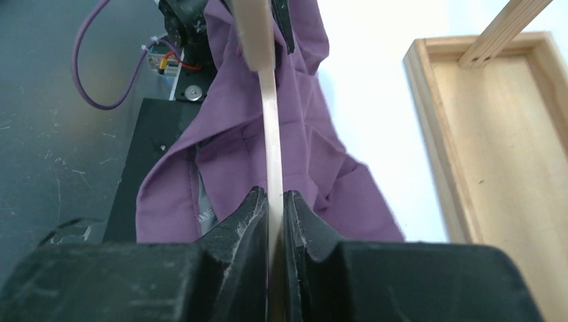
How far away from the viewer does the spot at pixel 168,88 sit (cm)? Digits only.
50.4
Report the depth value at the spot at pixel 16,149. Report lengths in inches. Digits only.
18.4
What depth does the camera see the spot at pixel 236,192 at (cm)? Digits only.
19.3
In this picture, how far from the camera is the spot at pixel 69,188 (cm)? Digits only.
44.5
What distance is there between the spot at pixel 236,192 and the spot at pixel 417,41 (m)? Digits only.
0.437
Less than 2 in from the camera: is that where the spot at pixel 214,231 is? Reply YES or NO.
NO
